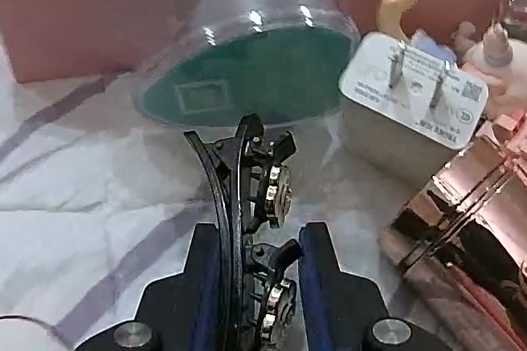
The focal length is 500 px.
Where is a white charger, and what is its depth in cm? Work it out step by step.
Position in the image: (411, 110)
Opposite edges: (340, 79), (468, 142)
Size in pixels = √((468 − 340)² + (142 − 79)²) = 143 px
Real size ≈ 3.9 cm
Distance = focal length × real size ÷ size in pixels = 500 × 3.9 ÷ 143 = 13.6 cm
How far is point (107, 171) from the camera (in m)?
0.149
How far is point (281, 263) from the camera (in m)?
0.114
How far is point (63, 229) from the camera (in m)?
0.133
